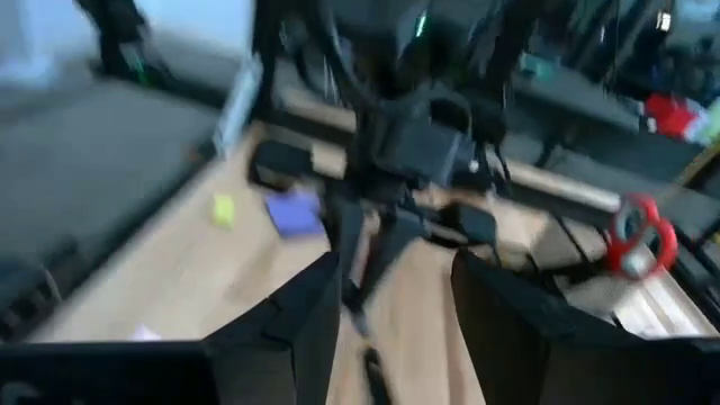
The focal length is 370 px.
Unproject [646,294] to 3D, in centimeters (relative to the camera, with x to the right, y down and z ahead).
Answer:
(40.7, 13.3, 52.7)

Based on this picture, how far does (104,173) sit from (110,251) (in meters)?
1.473

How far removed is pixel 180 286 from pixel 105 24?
1.499 feet

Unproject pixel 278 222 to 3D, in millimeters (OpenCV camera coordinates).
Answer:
(-103, 22, 423)

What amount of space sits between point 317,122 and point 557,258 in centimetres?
43.1

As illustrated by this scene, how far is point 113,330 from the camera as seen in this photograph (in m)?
0.280

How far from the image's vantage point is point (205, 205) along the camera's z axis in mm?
426

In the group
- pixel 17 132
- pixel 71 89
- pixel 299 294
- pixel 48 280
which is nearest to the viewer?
pixel 299 294

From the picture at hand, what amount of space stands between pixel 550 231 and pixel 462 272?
384mm

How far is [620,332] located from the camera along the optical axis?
60mm

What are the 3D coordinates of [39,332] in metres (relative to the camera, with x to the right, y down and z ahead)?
(-0.239, 0.094, 0.263)

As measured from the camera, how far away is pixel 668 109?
2.137 m

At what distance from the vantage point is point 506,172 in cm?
68.5

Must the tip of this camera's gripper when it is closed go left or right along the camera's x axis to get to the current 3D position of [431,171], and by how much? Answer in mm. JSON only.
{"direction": "right", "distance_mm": 27}

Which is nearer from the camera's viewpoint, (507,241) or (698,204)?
(507,241)

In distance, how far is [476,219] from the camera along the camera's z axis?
0.280m

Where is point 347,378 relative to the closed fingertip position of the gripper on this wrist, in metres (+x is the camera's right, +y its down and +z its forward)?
(-0.027, 0.127, 0.192)

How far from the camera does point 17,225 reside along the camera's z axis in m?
1.214

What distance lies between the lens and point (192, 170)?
470mm

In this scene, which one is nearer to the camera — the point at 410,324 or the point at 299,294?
the point at 299,294

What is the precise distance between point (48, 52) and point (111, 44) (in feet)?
7.320

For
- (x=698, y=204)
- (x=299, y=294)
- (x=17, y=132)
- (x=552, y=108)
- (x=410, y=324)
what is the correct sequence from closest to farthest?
(x=299, y=294)
(x=410, y=324)
(x=552, y=108)
(x=17, y=132)
(x=698, y=204)

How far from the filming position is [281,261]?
0.386m

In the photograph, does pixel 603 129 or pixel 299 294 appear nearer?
pixel 299 294

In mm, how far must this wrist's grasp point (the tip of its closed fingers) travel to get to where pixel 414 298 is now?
301

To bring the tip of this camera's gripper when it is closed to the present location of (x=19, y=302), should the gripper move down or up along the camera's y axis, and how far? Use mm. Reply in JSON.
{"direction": "down", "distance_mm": 46}

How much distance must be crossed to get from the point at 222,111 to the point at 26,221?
1.152 meters
